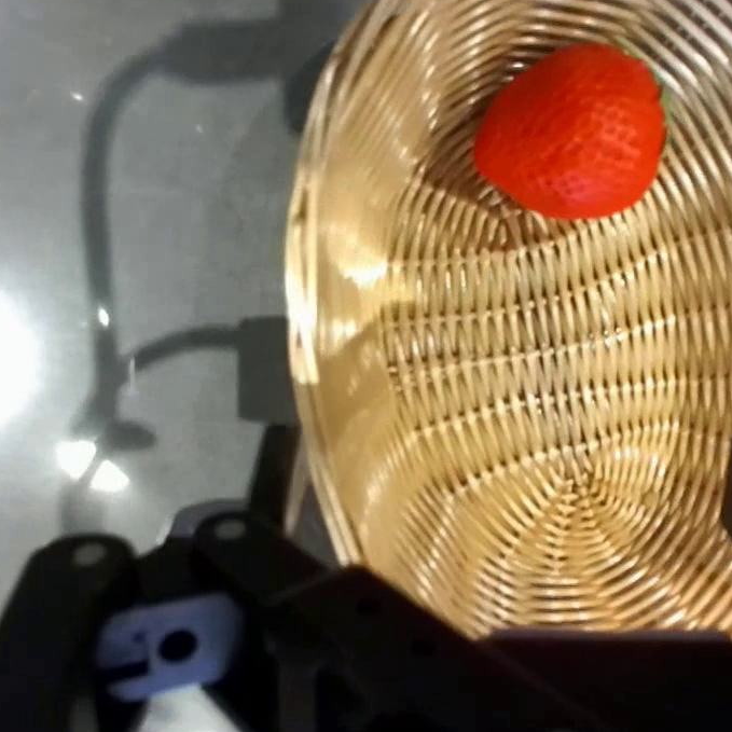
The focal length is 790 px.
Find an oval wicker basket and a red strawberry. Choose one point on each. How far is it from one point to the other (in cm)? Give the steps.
Oval wicker basket: at (537, 359), depth ≈ 24.4 cm
Red strawberry: at (570, 135), depth ≈ 19.3 cm
Difference in the image plane ≈ 5.4 cm
Depth difference = 24.4 - 19.3 = 5.1 cm
Total distance = √(difference in the image plane² + depth difference²) = √(5.4² + 5.1²) = 7.4 cm
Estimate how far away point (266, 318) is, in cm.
22.7
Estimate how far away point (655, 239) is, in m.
0.243
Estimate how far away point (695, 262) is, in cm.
24.2
